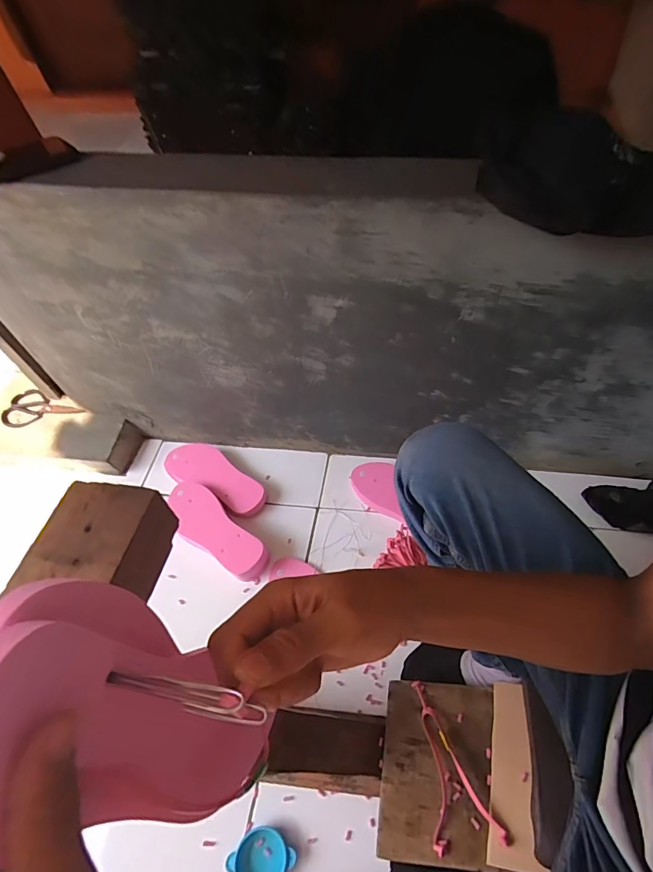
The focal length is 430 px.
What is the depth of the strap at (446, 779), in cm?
55.5
